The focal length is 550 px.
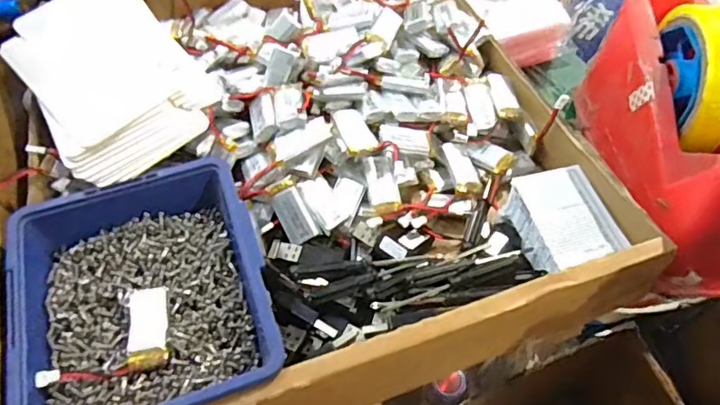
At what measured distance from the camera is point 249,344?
294mm

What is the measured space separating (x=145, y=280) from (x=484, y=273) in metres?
0.197

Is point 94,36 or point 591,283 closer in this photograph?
point 591,283

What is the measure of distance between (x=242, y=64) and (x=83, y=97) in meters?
0.110

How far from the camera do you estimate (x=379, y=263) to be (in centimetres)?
33.9

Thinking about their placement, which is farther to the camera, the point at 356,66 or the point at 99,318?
the point at 356,66

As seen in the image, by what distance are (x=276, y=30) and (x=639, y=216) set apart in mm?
286

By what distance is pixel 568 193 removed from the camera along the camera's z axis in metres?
0.354

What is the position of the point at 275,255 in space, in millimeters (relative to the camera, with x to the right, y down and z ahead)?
(-53, 33, 355)

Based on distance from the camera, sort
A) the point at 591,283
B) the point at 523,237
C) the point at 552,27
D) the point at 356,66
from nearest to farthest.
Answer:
the point at 591,283, the point at 523,237, the point at 356,66, the point at 552,27

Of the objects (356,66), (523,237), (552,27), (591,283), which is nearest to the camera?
(591,283)

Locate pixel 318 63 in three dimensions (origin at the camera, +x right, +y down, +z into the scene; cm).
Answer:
(-2.9, -9.8, 38.5)

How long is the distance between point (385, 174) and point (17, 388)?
22.9 centimetres

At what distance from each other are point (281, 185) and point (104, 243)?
108 millimetres

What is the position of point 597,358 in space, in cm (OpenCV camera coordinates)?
(36.3, 23.7, 83.5)

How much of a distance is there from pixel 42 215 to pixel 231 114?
0.446 ft

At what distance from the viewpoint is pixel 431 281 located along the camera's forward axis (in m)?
0.325

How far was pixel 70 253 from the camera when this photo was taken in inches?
12.88

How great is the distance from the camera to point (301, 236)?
356mm

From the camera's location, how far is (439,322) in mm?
284

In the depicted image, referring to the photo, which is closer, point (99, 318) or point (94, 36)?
point (99, 318)

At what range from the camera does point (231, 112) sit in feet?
1.290

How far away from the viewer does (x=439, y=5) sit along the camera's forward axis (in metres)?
0.431
